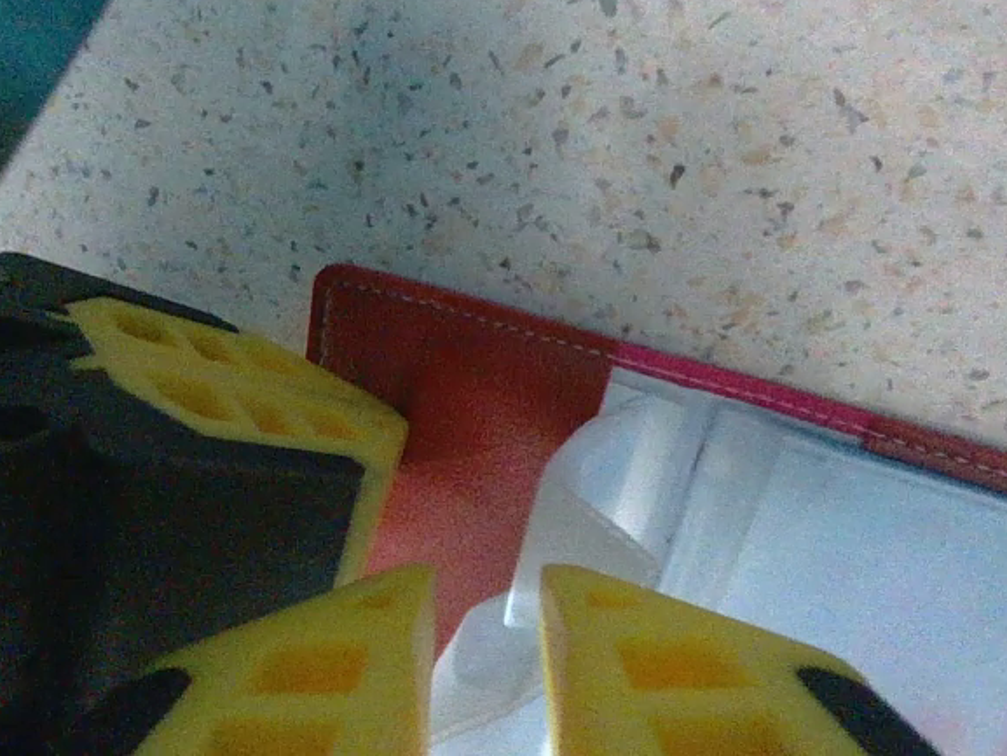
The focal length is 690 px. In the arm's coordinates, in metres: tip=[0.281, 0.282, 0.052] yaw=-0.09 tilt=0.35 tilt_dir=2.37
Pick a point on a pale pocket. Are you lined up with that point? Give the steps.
Pale pocket: at (857, 566)
Spot straight below the gripper: (534, 491)
Error right in the image: about 0.054 m
Error up in the image: about -0.008 m
Image right, in the arm's axes = (cos(yaw), sin(yaw)) = (cos(-0.09), sin(-0.09)) = (0.996, -0.090)
Image up, in the arm's axes = (-sin(yaw), cos(yaw)) = (0.090, 0.996)
Move = error right * image right + error up * image up = 0.054 * (0.996, -0.090) + (-0.008) * (0.090, 0.996) = (0.053, -0.013) m
Goal = tip + move = (0.281, 0.282) + (0.053, -0.013) = (0.334, 0.269) m
Length of the move = sqrt(0.053^2 + (-0.013)^2) = 0.055 m
Lined up (within 0.02 m)? 0.055 >= 0.02, so no
